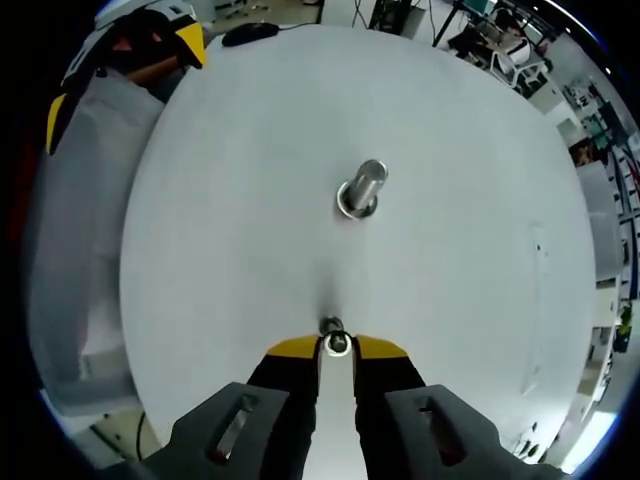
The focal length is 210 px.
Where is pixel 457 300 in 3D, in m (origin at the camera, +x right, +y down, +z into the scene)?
(0.132, 0.058, 0.185)

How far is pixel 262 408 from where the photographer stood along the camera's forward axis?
1.91 inches

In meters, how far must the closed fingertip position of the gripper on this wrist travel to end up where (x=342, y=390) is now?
0.079

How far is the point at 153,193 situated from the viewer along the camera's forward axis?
17.5 centimetres

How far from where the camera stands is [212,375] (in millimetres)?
150

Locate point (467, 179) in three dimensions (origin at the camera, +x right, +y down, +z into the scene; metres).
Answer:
(0.171, -0.080, 0.213)

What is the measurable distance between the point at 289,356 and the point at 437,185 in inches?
8.51

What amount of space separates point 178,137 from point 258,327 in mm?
242

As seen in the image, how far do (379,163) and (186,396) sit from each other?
0.279m

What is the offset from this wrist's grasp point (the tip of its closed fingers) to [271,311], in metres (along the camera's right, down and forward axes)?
(-0.052, -0.005, 0.042)

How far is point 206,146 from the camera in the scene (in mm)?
189

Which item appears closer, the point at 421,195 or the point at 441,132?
the point at 421,195

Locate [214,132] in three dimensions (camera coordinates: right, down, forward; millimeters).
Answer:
(-132, -128, 194)

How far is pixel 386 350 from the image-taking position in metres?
0.086

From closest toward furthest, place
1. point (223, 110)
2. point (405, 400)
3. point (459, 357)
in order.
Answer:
point (405, 400), point (459, 357), point (223, 110)

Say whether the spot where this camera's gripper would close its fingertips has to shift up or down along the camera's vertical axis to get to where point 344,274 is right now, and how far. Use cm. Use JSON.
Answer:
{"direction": "up", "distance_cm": 3.6}

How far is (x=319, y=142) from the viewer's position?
7.89 inches

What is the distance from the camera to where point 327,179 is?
19.3 centimetres

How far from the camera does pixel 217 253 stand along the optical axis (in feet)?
0.563

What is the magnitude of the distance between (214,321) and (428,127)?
1.063ft

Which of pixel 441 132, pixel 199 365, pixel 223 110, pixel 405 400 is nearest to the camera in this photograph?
pixel 405 400

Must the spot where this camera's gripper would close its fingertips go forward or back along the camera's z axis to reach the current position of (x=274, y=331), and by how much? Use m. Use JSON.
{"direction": "forward", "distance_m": 0.039}

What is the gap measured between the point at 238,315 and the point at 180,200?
13.1 cm

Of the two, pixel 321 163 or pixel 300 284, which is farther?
pixel 321 163

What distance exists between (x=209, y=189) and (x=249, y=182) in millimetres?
43

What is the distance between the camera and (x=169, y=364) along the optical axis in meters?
0.145

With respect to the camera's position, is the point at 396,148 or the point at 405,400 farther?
the point at 396,148
